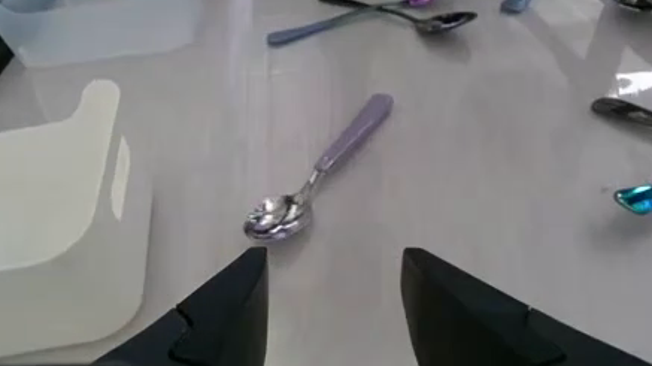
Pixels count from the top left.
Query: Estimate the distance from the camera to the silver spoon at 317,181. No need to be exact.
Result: Depth: 13 inches.
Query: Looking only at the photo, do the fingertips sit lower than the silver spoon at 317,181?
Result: Yes.
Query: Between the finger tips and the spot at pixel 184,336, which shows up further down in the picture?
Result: The spot at pixel 184,336 is further down in the picture.
